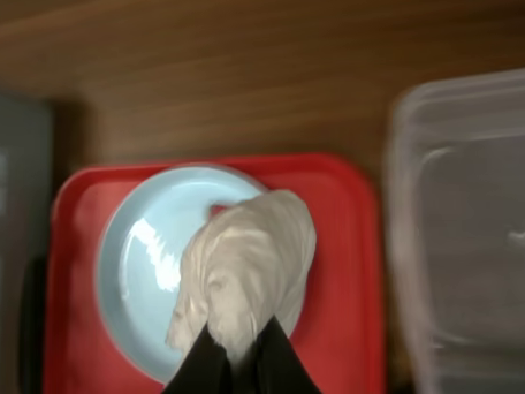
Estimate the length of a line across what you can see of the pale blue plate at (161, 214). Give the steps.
Physical size ≈ 17.4 cm
Edge pixels: (117, 347), (206, 166)
Size in the image = √((206 − 117)² + (347 − 166)²) = 202 px
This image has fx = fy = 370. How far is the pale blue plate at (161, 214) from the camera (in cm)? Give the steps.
Depth = focal length × physical size ÷ size in the image = 370 × 17.4 ÷ 202 = 31.9 cm
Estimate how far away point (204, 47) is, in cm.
36.3
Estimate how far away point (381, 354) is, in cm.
27.8
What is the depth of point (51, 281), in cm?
35.4
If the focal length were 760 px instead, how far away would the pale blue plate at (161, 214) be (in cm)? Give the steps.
Depth = focal length × physical size ÷ size in the image = 760 × 17.4 ÷ 202 = 65.5 cm
